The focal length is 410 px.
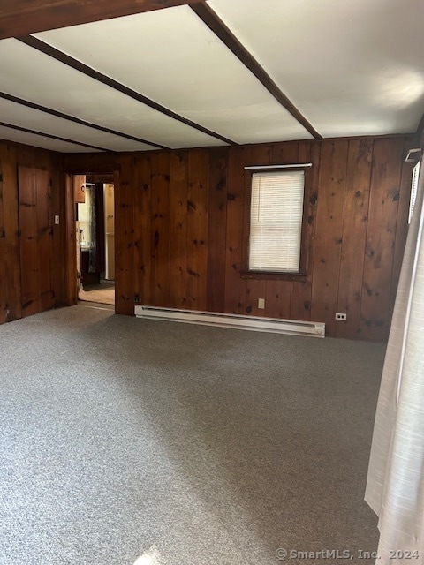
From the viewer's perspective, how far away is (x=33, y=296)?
5.39 meters

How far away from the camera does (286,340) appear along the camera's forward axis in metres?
4.47

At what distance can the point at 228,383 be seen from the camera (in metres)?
3.27

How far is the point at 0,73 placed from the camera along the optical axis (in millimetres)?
2500

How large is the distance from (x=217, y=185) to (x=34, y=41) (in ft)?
9.93

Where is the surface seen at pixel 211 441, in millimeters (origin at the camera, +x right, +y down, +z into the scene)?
(-3, 935, 2391)

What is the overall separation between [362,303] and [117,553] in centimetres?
357

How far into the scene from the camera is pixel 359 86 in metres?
2.64

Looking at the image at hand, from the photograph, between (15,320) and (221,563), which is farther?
(15,320)

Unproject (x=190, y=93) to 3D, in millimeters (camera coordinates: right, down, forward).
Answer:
(-149, -1306, 2811)

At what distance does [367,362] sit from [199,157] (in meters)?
2.99

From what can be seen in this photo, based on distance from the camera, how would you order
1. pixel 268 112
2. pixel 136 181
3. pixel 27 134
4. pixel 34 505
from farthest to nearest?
pixel 136 181, pixel 27 134, pixel 268 112, pixel 34 505

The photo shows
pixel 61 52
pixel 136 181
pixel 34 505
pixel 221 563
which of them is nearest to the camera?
pixel 221 563

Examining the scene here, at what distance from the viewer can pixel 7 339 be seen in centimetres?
431

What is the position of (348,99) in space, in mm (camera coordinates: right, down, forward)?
(980, -1316, 2928)

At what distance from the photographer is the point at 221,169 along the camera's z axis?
4.85 meters

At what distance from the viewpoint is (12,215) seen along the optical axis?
4.95m

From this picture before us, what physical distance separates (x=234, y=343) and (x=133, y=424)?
75.3 inches

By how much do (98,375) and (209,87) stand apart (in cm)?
235

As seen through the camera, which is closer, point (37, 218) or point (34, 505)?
point (34, 505)

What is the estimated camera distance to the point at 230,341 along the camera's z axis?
4418 mm

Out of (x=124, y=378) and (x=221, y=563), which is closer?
(x=221, y=563)

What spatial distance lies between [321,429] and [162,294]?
3161 millimetres
